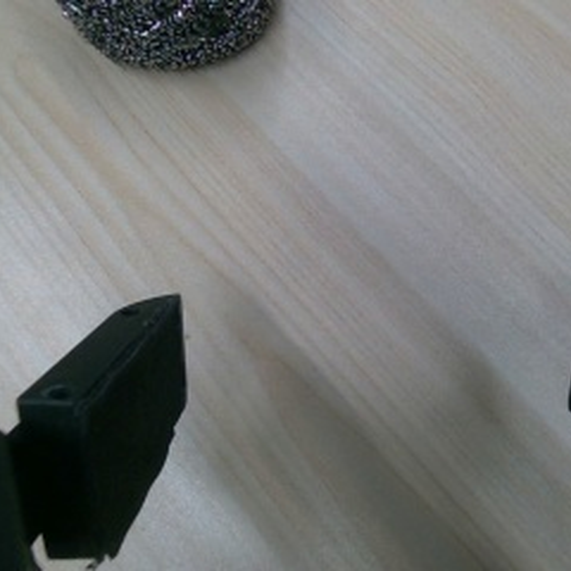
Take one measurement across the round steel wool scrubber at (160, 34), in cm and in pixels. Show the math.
Real size ≈ 4.6 cm
Endpoints: (82, 34), (260, 34)
Size in the image = 260 − 82 = 178 px
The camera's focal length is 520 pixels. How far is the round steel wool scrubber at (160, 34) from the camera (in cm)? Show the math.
Depth = focal length × real size / size in the image = 520 × 4.6 / 178 = 13.4 cm
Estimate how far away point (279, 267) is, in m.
0.131
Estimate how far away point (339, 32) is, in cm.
14.5
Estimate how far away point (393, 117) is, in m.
0.139
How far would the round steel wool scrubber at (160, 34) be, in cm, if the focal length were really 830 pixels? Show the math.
Depth = focal length × real size / size in the image = 830 × 4.6 / 178 = 21.4 cm
